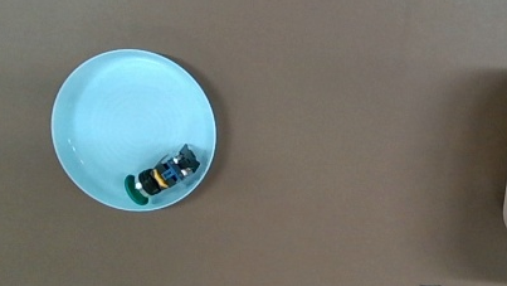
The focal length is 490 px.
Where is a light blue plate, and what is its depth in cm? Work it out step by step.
Pixel: (130, 107)
Edge pixels: (75, 71), (193, 189)
Span in pixels = √((193 - 75)² + (189 - 71)²) = 167 px
Actual span ≈ 18.4 cm
Distance = focal length × actual span / span in pixels = 490 × 18.4 / 167 = 54.0 cm
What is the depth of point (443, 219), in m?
0.573
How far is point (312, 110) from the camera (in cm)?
55.3
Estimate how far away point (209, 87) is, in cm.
55.0
